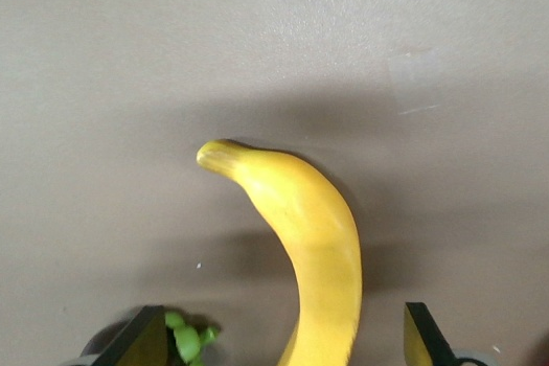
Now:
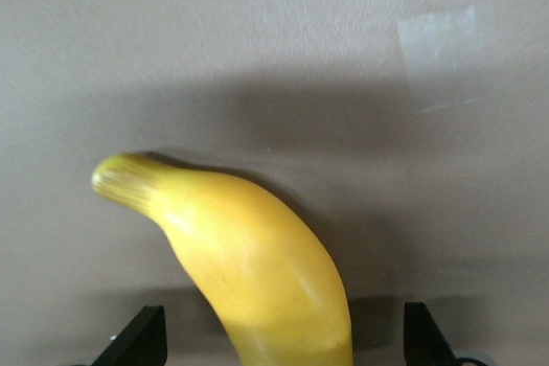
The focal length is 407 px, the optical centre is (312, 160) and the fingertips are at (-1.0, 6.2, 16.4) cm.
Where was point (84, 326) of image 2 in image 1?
[178, 259]
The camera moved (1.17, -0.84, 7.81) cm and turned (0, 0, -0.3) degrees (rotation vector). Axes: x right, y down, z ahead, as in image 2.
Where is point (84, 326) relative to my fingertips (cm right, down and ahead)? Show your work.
Same point in image 1: (178, 259)
Lens distortion: small
Corrected for the turn = (178, 259) rotated by (0, 0, 0.3) degrees = (177, 258)
Shift in x = 177 - 84 = 93 px
Pixels from centre = 177 - 312 = -135 px
Depth = (focal length × move right - pixels from centre × move ahead) / shift = (407 × 1.17 - (-135) × 7.81) / 93 = (476.19 - (-1054.35)) / 93 = 1530.54 / 93 = 16.5 cm
Right of the camera ≈ -9.4 cm
Down from the camera ≈ 6.8 cm
From the fingertips = (right, down, depth) - fingertips = (-9.4, 6.8, 16.5) - (-1.0, 6.2, 16.4) = (-8.4, 0.6, 0.1) cm
Between the fingers? no
